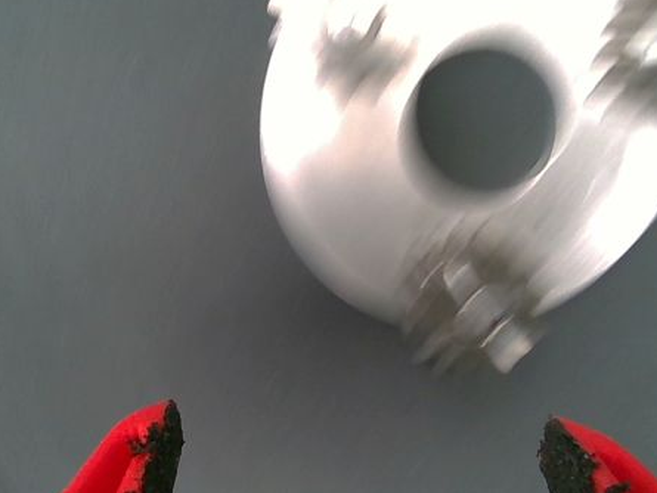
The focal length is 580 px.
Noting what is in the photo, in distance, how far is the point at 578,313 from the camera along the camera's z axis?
20.6cm

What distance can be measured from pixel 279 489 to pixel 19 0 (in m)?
0.19

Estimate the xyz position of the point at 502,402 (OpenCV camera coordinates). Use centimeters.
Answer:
(6.6, 5.9, 21.5)

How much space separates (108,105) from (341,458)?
0.15 meters

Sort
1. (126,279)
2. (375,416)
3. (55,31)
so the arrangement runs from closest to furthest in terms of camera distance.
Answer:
(55,31), (126,279), (375,416)

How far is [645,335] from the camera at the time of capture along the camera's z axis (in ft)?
0.70

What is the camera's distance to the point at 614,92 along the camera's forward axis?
0.18 m

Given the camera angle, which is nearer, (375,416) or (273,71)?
(273,71)

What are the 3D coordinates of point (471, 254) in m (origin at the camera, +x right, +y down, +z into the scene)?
(0.047, 0.003, 0.191)

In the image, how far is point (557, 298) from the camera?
197 millimetres

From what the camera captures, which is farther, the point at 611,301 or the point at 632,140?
the point at 611,301

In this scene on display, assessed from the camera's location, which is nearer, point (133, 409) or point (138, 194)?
point (138, 194)

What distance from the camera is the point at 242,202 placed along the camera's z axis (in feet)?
0.61

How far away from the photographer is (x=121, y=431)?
8.0 cm

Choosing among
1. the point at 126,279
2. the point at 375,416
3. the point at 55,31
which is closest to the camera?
the point at 55,31

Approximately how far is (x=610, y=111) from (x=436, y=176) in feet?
0.18

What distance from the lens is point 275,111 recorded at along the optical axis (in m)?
0.17

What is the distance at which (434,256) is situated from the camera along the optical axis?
0.19m

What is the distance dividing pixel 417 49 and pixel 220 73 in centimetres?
5.9

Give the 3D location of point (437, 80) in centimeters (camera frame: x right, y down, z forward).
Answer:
(3.3, -5.0, 17.9)

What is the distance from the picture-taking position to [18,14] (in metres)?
0.17

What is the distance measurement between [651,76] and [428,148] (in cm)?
7.0

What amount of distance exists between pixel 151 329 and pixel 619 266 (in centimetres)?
16.5
